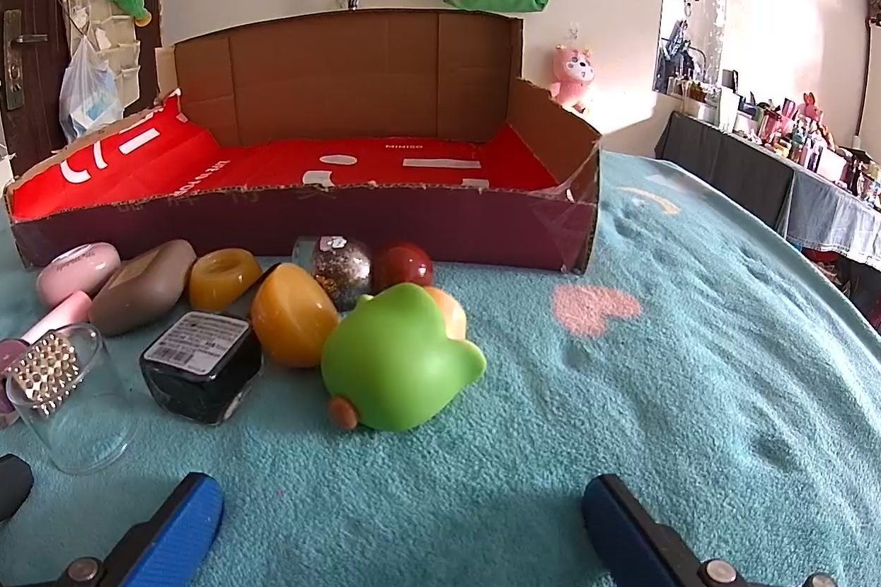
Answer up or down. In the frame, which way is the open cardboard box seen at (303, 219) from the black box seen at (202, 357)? Up
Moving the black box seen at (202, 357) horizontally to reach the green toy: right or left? Right
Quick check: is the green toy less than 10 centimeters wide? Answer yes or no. Yes
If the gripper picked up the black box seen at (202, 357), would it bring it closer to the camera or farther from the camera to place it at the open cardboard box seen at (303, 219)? Farther
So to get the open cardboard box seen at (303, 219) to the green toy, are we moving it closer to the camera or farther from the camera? Closer
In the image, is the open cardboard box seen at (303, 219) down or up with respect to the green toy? Up
